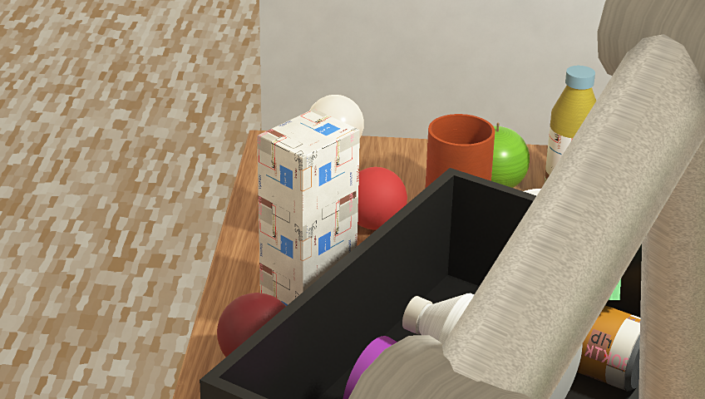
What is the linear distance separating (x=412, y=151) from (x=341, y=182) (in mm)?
365

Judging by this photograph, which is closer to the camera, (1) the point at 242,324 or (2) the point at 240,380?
(2) the point at 240,380

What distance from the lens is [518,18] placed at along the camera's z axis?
5.999 ft

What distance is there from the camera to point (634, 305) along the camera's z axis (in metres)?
1.362

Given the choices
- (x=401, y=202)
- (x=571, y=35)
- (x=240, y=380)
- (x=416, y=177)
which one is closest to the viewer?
(x=240, y=380)

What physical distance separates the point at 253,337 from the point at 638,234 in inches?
22.73

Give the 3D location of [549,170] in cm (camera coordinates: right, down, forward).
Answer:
(21.2, -3.1, 156.6)

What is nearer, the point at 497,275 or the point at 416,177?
the point at 497,275

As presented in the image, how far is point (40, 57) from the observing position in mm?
3751

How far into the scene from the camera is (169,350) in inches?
106.36

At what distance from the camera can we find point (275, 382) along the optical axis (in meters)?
1.221

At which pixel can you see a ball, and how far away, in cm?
[379, 196], 150.6 cm

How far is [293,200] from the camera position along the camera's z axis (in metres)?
1.317

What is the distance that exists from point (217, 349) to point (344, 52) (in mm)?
616

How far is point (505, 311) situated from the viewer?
62.6 centimetres

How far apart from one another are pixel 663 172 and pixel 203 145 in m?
2.759

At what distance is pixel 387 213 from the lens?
151.2 centimetres

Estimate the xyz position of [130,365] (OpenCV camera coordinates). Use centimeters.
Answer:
(-40.8, 30.4, 266.1)
